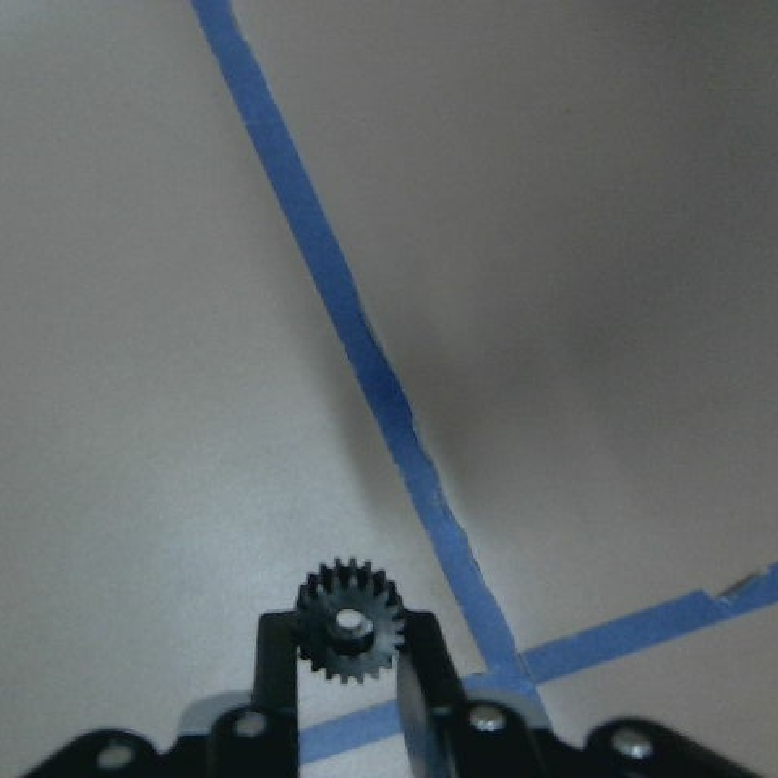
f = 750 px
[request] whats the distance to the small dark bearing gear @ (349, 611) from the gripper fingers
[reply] approx. 1.0 cm
